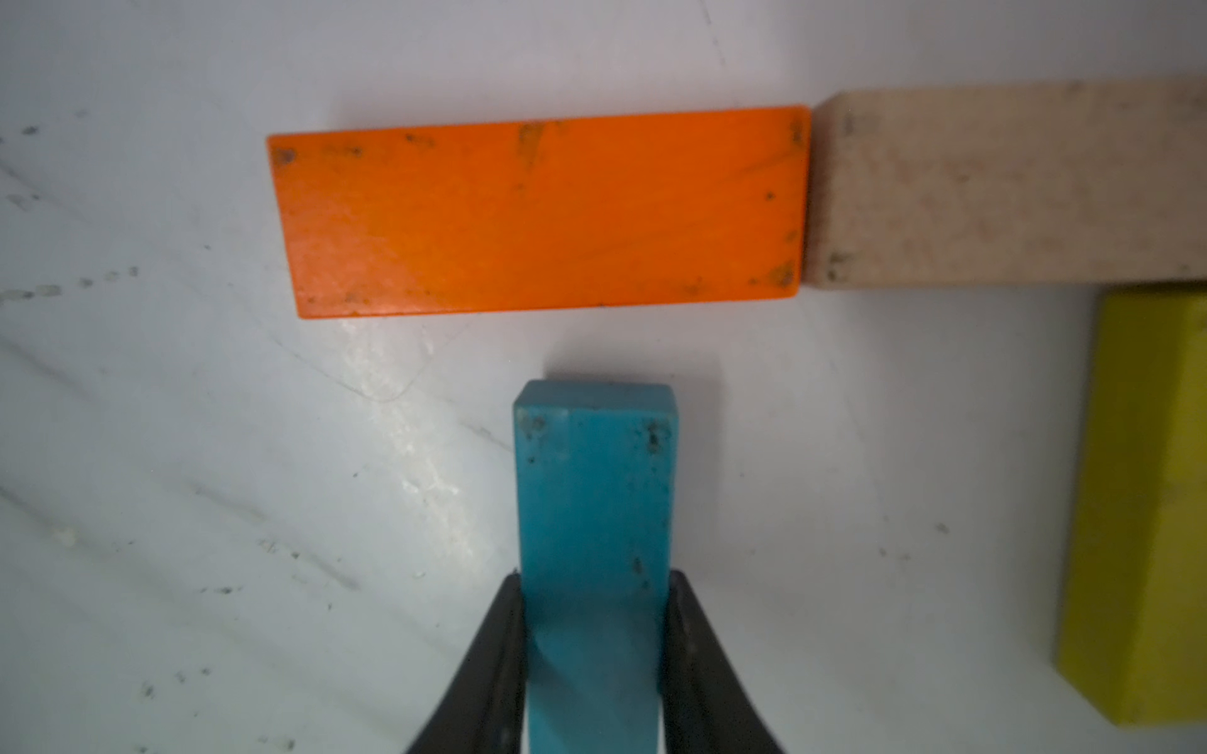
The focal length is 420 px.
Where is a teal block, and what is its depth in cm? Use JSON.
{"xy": [572, 441], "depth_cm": 7.2}
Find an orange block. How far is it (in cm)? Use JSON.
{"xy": [639, 208], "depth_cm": 7.0}
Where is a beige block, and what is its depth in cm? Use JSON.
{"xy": [1033, 181], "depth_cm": 6.7}
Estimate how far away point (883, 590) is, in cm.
10.3
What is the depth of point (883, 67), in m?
0.077
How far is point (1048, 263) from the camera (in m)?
0.071
